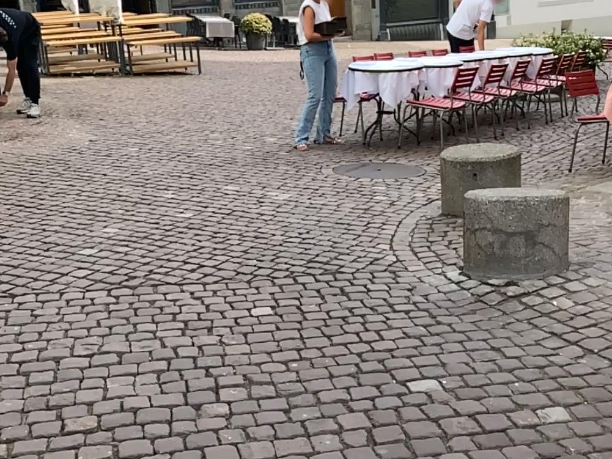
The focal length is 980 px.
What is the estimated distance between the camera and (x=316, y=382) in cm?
344

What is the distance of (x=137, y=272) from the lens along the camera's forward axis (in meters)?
4.78

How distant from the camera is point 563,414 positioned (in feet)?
10.2

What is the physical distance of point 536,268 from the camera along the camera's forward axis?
4487 mm

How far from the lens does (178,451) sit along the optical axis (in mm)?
2967

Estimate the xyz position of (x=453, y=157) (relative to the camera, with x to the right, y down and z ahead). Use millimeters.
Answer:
(735, -356, 4867)

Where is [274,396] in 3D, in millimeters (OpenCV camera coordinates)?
(-106, 567, 3336)

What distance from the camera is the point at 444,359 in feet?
11.8

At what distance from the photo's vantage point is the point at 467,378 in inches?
135

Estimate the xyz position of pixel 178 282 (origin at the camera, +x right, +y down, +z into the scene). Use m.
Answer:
(-0.60, 0.25, 4.62)

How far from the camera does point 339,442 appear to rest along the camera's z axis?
298 centimetres

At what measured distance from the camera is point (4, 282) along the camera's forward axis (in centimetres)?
471
